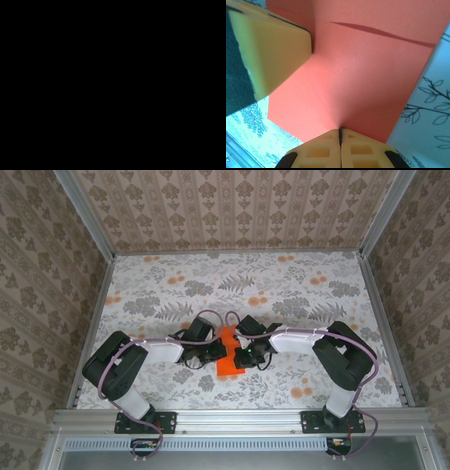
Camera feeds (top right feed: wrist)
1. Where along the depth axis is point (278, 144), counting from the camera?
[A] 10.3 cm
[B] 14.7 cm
[B] 14.7 cm
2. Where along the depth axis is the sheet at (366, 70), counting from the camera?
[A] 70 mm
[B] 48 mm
[A] 70 mm
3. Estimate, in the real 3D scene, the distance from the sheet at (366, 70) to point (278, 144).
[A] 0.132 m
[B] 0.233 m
[A] 0.132 m
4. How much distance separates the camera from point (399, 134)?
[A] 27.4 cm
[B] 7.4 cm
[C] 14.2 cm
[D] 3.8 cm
[B] 7.4 cm
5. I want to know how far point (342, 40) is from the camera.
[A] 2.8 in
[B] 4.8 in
[A] 2.8 in
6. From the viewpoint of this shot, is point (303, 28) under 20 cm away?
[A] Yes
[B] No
[A] Yes
